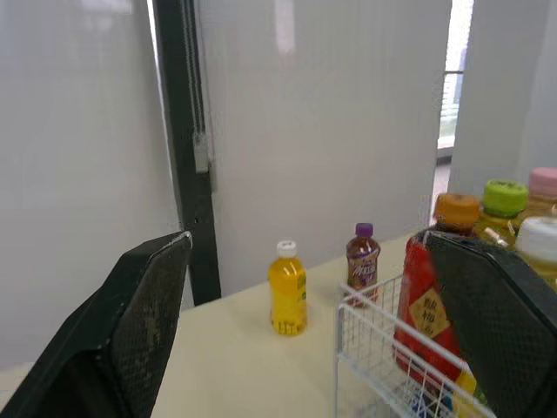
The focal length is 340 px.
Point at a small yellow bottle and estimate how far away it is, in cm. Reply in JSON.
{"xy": [287, 300], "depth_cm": 52.3}
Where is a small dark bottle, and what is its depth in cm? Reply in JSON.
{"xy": [363, 264], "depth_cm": 58.0}
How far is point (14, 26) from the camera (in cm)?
51.8
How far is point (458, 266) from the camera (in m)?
0.085
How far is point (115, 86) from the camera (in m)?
0.610
